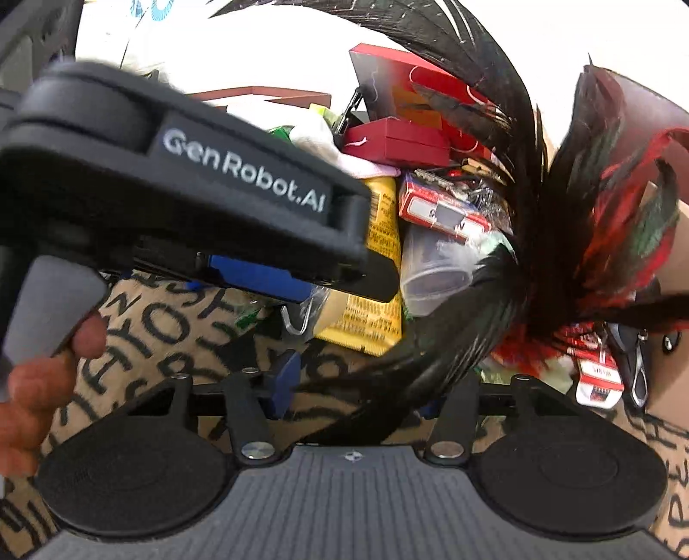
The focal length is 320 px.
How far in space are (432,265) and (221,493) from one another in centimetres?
15.7

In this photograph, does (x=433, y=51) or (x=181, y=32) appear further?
(x=181, y=32)

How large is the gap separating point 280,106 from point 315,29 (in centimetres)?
37.4

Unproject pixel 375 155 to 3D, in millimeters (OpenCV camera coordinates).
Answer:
(18, -97, 238)

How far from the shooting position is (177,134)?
0.041 m

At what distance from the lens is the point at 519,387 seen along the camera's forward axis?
0.271 feet

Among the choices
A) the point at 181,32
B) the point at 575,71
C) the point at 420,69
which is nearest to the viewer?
the point at 420,69

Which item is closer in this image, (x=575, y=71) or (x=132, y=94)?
(x=132, y=94)

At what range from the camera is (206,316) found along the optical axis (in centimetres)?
18.8

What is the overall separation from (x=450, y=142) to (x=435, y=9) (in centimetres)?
19.8

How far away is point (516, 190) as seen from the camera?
3.87 inches

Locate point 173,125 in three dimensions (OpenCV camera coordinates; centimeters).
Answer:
(-2.8, -2.4, 4.0)

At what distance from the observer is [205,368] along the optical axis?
0.514 ft

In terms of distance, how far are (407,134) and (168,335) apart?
221 mm

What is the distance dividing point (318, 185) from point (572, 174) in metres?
0.084

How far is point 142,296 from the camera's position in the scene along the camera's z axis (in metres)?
0.191

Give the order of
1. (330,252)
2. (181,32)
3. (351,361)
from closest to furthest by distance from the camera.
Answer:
(330,252), (351,361), (181,32)

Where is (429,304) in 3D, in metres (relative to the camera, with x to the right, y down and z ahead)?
(0.043, 0.014, 0.177)

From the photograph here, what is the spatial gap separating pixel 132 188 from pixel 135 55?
1.080 metres

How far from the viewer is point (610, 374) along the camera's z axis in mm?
159

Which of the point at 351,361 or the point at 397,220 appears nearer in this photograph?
the point at 351,361

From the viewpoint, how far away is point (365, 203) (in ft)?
0.215

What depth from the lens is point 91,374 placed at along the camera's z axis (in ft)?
0.441
